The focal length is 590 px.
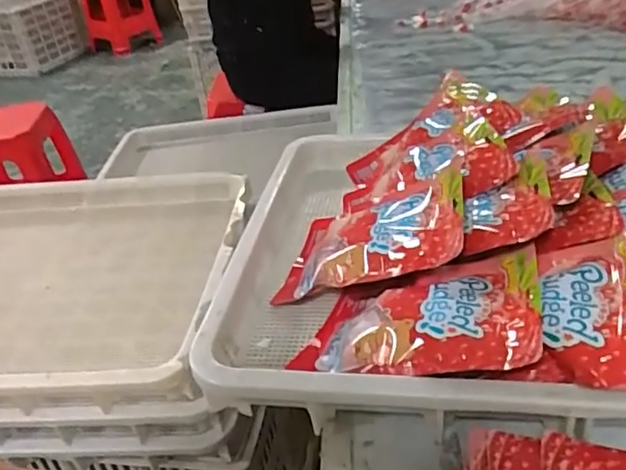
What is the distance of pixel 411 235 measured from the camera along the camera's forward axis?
0.56 metres

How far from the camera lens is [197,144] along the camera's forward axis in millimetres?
1639

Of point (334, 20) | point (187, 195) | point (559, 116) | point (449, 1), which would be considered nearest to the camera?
point (559, 116)

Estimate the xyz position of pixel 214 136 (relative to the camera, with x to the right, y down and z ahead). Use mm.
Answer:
(-274, -274, 1646)

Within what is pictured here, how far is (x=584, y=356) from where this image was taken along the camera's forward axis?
419mm

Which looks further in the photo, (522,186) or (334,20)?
(334,20)

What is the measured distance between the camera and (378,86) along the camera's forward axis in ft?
3.90

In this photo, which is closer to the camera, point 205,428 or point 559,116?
point 559,116

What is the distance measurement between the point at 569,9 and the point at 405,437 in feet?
4.06

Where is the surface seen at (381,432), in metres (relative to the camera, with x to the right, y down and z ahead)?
(0.058, 0.167, 0.496)

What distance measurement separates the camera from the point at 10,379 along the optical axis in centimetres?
68.2

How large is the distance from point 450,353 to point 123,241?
689mm

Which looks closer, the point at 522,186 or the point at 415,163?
the point at 522,186

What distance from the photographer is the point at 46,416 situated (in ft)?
2.33

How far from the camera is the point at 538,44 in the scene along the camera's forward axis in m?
1.29

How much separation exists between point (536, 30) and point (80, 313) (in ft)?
3.75

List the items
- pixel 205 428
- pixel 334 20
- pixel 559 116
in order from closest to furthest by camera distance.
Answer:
pixel 559 116, pixel 205 428, pixel 334 20

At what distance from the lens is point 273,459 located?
3.018 ft

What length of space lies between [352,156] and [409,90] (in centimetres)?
37.1

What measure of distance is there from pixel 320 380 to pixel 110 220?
0.71 metres

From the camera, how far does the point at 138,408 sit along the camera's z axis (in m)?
0.71

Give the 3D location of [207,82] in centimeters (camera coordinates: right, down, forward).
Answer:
(-43.8, -63.4, 245.6)

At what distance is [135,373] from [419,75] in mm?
858
